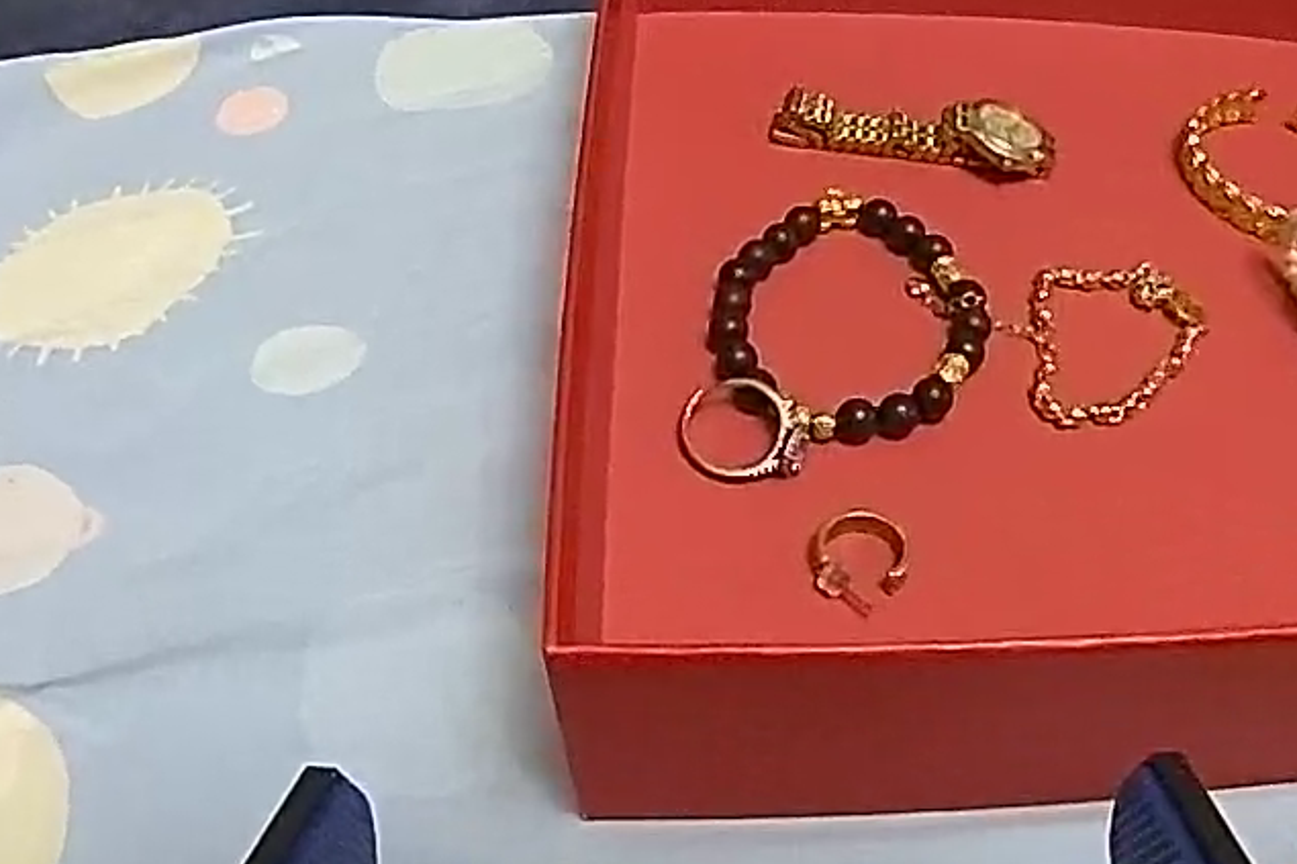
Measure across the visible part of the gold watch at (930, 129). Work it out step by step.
Physical span ~ 6.6 cm
Edge pixels: (780, 103), (1054, 151)
Span in the image = sqrt((1054 - 780)**2 + (151 - 103)**2) = 278 px
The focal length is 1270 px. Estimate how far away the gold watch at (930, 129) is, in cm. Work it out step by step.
Depth = focal length * physical span / span in the image = 1270 * 6.6 / 278 = 30.2 cm
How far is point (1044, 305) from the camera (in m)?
0.263
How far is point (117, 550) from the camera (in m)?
0.214
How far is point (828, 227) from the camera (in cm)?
28.0
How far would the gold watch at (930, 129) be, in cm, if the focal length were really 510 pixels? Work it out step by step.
Depth = focal length * physical span / span in the image = 510 * 6.6 / 278 = 12.1 cm
